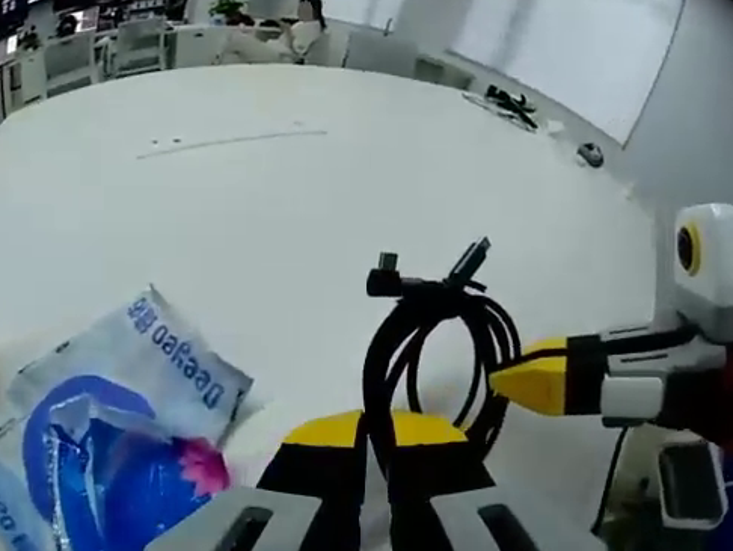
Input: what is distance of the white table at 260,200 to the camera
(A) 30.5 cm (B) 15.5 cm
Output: A
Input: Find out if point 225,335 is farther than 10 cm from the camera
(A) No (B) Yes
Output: B
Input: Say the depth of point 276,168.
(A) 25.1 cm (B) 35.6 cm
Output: B
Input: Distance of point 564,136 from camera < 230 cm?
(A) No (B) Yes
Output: B
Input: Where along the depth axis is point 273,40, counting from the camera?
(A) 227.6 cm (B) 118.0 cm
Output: A
